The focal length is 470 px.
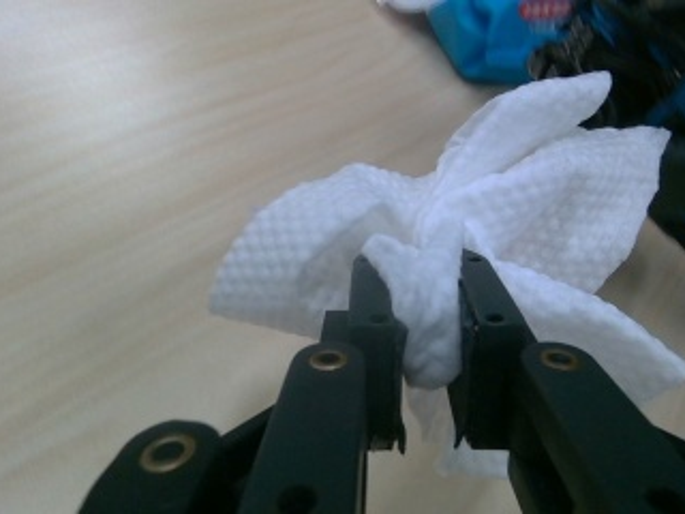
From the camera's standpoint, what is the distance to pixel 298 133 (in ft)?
0.848

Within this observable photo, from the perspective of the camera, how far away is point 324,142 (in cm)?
25.8

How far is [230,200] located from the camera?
22.3 cm

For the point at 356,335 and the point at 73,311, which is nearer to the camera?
the point at 356,335

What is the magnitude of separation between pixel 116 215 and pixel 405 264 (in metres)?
0.161

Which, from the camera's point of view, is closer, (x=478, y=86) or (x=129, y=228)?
(x=129, y=228)

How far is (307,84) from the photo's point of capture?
28.5 cm

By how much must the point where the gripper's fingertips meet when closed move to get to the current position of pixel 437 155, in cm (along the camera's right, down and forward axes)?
(3.9, -6.7, 15.7)

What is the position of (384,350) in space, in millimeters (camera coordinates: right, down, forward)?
(7, 15, 77)

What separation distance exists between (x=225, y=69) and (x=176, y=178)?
0.092 metres

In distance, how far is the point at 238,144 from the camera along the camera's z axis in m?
0.245

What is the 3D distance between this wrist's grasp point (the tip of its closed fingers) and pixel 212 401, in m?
0.095

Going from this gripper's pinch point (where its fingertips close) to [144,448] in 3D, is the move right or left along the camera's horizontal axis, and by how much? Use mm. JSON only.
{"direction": "left", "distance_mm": 41}

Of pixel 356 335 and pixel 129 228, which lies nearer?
pixel 356 335

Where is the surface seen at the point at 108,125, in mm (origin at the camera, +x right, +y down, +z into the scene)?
(-115, -65, 235)

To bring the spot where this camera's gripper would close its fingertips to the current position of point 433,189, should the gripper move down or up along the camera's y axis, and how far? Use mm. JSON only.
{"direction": "up", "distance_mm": 24}

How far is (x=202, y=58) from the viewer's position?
0.918ft

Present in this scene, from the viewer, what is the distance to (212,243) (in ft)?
0.678

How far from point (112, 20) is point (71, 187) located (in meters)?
0.134

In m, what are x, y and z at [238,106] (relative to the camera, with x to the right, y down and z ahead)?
(-0.057, -0.084, 0.262)

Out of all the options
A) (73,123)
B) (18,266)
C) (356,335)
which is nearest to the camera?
(356,335)

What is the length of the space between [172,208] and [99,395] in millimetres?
86

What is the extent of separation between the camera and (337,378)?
0.067 meters

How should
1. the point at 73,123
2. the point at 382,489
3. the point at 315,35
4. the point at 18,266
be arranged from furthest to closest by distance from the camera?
the point at 315,35
the point at 73,123
the point at 18,266
the point at 382,489

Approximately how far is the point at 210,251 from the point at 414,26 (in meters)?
0.256

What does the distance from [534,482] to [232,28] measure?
0.315m

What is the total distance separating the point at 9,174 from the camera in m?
0.208
